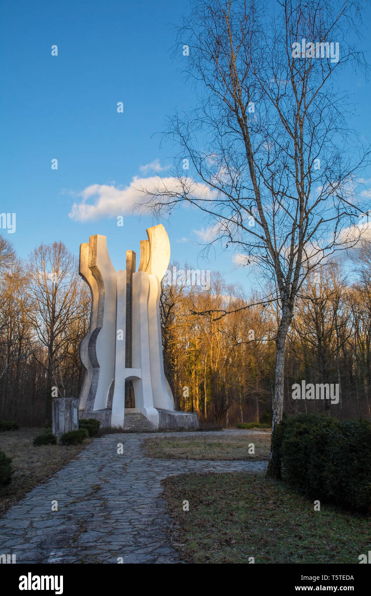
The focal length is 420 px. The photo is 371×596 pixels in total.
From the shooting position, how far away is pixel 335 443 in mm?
5632

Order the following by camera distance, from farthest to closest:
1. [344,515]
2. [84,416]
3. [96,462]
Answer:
[84,416]
[96,462]
[344,515]

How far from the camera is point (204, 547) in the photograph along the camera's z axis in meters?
4.07

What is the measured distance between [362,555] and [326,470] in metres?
1.91

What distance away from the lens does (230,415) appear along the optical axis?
3656cm

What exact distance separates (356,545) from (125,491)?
13.0 ft

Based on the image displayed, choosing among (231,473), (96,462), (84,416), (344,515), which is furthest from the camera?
(84,416)

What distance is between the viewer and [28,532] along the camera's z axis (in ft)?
15.6

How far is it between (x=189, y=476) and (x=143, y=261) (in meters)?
18.2

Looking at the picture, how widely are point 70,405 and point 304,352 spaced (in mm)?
12203

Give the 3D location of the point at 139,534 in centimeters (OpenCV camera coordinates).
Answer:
(-51, 262, 458)

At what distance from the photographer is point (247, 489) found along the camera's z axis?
6.86 m

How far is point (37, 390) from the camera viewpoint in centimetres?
2873

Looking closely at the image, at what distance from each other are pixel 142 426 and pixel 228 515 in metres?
15.4

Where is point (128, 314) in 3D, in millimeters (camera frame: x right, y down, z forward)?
(-3415, 995, 25052)

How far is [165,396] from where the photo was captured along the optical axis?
75.3ft

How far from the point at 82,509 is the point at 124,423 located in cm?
1504

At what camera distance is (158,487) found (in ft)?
23.9

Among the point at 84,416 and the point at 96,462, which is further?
the point at 84,416

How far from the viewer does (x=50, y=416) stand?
25750 mm

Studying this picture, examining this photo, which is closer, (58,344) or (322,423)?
(322,423)

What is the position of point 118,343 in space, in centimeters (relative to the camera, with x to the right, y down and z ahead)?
(-359, 247, 2238)

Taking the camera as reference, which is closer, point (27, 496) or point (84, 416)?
point (27, 496)
